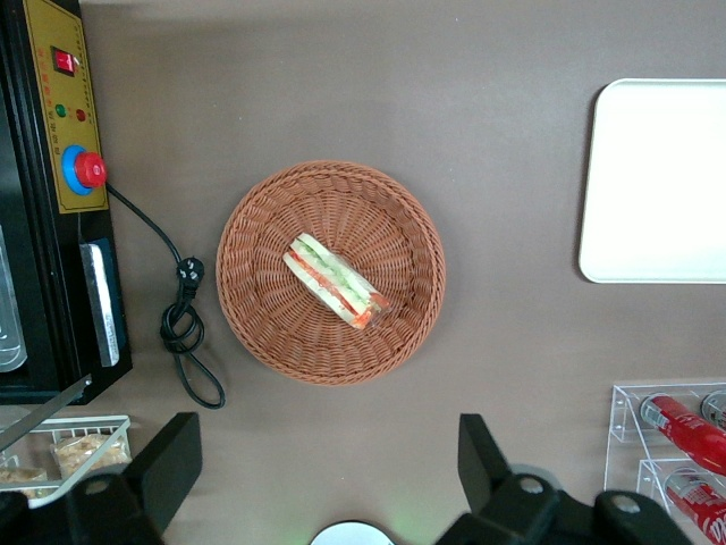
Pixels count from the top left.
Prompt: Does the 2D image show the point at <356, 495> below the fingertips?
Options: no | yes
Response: yes

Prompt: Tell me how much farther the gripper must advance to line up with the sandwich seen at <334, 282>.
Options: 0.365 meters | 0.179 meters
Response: 0.365 meters

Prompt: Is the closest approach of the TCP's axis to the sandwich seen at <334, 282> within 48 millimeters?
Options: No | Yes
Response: Yes

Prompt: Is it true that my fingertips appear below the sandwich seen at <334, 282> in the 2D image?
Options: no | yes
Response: yes

